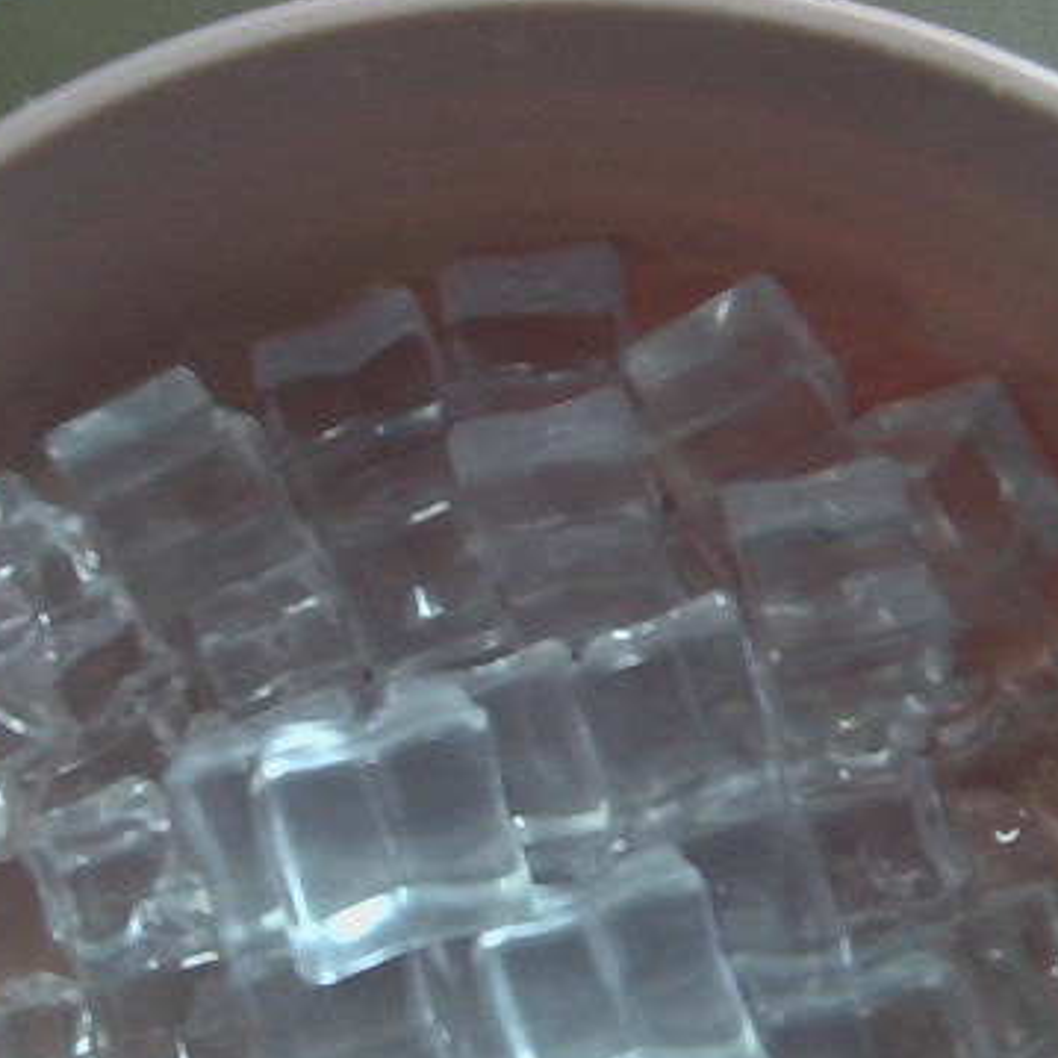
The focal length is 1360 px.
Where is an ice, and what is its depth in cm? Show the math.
Position in the image: (611, 991)
Edges: (507, 1038), (724, 962)
Apparent span = sqrt((724 - 507)**2 + (1038 - 962)**2) = 230 px
Real span ~ 2.5 cm
Distance from the camera = focal length * real span / apparent span = 1360 * 2.5 / 230 = 14.8 cm
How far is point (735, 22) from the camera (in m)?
0.119
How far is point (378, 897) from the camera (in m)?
0.151
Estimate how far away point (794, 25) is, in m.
0.118
